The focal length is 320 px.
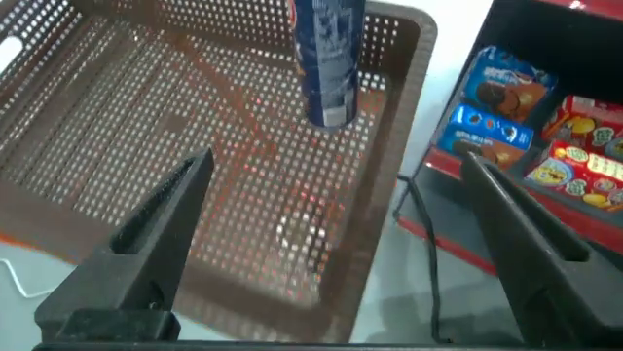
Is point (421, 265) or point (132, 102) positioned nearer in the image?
point (132, 102)

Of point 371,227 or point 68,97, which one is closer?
point 371,227

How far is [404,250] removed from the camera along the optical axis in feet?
3.430

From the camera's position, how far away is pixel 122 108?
41.9 cm

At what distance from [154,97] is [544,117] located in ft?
2.293

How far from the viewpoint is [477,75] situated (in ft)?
2.080

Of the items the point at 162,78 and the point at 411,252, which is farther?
the point at 411,252

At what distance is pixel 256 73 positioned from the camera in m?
0.423

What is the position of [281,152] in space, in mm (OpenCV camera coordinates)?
(-34, -32, 372)

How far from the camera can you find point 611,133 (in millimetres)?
552

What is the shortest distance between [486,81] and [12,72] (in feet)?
2.604

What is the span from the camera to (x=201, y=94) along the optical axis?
419 millimetres

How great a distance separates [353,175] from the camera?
0.353 metres

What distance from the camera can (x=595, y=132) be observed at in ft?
1.844

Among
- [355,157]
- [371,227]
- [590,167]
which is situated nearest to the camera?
[371,227]

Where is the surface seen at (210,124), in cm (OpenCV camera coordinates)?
(-12.6, -7.0, 39.9)

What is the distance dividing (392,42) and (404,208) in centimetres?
76.0

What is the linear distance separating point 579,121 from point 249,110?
583 millimetres

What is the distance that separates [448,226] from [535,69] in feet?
1.793

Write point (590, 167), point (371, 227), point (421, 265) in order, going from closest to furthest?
point (371, 227)
point (590, 167)
point (421, 265)

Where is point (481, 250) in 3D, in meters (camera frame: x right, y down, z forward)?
(0.519, 0.214, 0.959)

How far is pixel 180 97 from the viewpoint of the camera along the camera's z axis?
420 millimetres

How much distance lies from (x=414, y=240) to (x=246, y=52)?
836 mm
